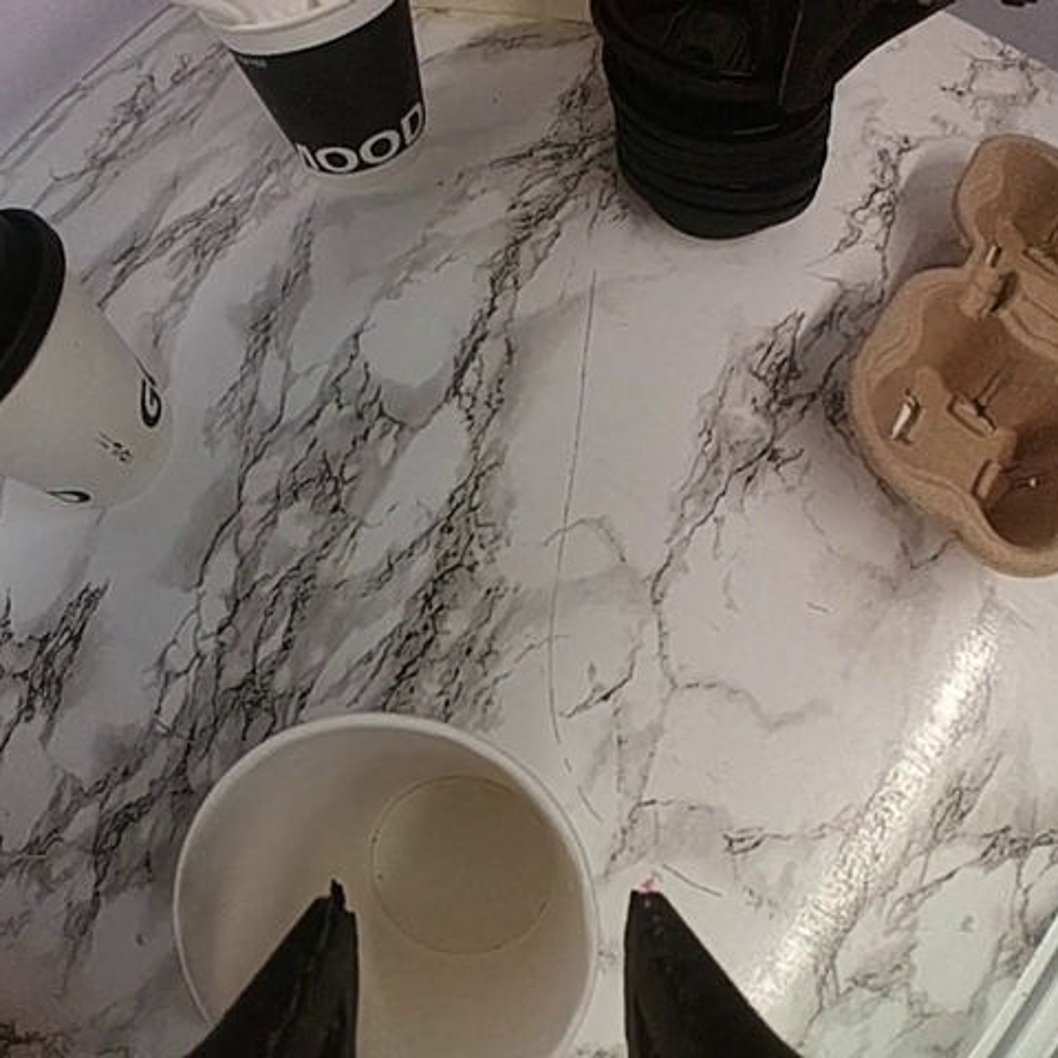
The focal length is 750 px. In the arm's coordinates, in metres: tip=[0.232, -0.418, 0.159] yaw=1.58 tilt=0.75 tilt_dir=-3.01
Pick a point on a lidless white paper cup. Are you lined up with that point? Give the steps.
Lidless white paper cup: pixel (426, 871)
Going straight down, the gripper lands at: (541, 840)
Gap right in the image: about -0.039 m
Gap up in the image: about -0.012 m
Image right, in the arm's axes = (cos(yaw), sin(yaw)) = (cos(1.58), sin(1.58)) = (-0.009, 1.000)
Image up, in the arm's axes = (-sin(yaw), cos(yaw)) = (-1.000, -0.009)
Move = gap right * image right + gap up * image up = -0.039 * (-0.009, 1.000) + (-0.012) * (-1.000, -0.009) = (0.012, -0.039) m
Target = tip + move = (0.232, -0.418) + (0.012, -0.039) = (0.244, -0.457) m
Distance to move = sqrt(0.012^2 + (-0.039)^2) = 0.041 m
Lined up (within 0.02 m)? 0.041 >= 0.02, so no
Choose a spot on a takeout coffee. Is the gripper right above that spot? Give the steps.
Takeout coffee: pixel (7, 362)
Going straight down, the gripper lands at: (541, 840)
Gap right in the image: about -0.147 m
Gap up in the image: about 0.131 m
Image right, in the arm's axes = (cos(yaw), sin(yaw)) = (cos(1.58), sin(1.58)) = (-0.009, 1.000)
Image up, in the arm's axes = (-sin(yaw), cos(yaw)) = (-1.000, -0.009)
Move = gap right * image right + gap up * image up = -0.147 * (-0.009, 1.000) + 0.131 * (-1.000, -0.009) = (-0.130, -0.148) m
Target = tip + move = (0.232, -0.418) + (-0.130, -0.148) = (0.102, -0.566) m
Distance to move = sqrt((-0.130)^2 + (-0.148)^2) = 0.197 m
Lined up (within 0.02 m)? 0.197 >= 0.02, so no
